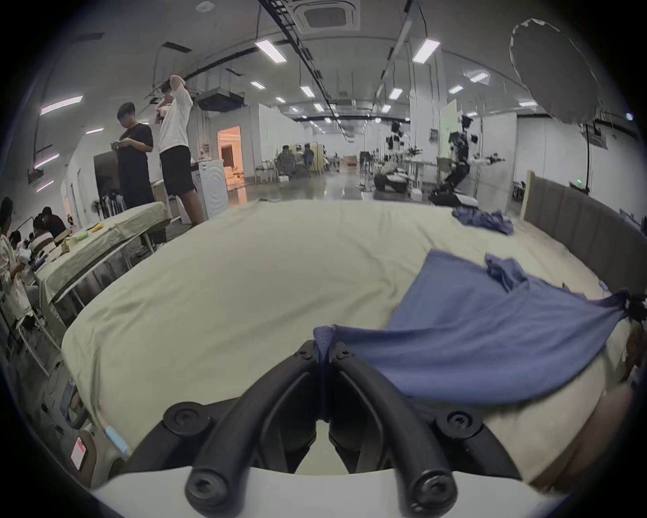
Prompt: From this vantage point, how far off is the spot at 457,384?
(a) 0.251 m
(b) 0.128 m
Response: (b)

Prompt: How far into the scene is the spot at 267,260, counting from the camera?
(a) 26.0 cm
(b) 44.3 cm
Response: (b)

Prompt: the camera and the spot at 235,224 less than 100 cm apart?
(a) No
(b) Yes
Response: (b)

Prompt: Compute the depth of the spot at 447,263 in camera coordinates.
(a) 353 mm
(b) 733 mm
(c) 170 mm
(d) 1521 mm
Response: (a)

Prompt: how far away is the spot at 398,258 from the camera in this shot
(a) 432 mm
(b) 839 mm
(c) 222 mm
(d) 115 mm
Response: (a)

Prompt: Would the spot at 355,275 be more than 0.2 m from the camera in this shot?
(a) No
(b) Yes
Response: (b)

